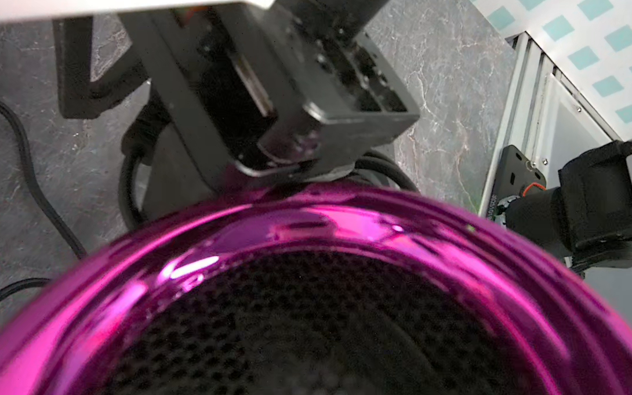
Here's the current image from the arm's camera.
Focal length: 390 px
Input: I want to know how far pixel x=623, y=229 is from the camera. Round it.
Output: 29 cm
Input: I want to know how far pixel x=10, y=136 is from the camera. Round it.
Output: 22 cm
Input: I want to know how far pixel x=85, y=229 is from the camera. Round it.
Output: 23 cm
Input: I want to know how far pixel x=417, y=208 is from the camera. Round it.
Output: 7 cm
Input: I want to know how far pixel x=521, y=280 is from the camera. Round it.
Output: 6 cm
